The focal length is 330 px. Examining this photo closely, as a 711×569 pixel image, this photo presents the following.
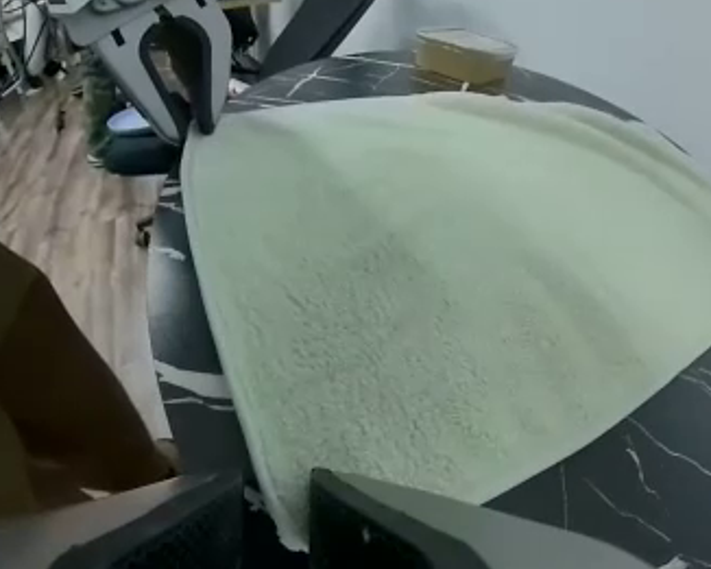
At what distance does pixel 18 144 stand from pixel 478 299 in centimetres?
340.1

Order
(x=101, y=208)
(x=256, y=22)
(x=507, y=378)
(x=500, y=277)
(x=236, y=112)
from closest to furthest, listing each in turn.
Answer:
(x=507, y=378), (x=500, y=277), (x=236, y=112), (x=101, y=208), (x=256, y=22)

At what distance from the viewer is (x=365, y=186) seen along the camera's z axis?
19.7 cm

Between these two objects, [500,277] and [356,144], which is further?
[356,144]

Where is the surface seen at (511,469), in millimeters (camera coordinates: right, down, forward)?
(66, 73, 122)

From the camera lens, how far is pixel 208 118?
0.753 feet

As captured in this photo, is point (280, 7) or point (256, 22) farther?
point (256, 22)

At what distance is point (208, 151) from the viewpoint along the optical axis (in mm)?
220

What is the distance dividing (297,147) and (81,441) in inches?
16.25

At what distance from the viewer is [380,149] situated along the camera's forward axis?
0.230 m

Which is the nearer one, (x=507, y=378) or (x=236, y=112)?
(x=507, y=378)

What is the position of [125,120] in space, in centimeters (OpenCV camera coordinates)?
(-61.5, -48.2, 73.2)

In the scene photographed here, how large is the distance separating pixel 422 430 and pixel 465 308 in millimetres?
60

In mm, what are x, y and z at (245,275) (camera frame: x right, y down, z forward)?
(-50, -4, 145)

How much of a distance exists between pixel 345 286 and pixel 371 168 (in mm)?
98

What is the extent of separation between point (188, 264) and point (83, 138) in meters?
2.589

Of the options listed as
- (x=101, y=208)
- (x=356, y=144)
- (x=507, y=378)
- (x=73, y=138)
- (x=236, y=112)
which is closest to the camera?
(x=507, y=378)

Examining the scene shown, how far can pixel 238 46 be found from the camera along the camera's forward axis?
2.111 m

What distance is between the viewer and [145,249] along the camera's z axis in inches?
42.59

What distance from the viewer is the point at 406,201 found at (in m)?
0.190

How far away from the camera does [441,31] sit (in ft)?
1.448

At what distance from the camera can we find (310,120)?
0.255 m

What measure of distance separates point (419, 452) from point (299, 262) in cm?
9.6
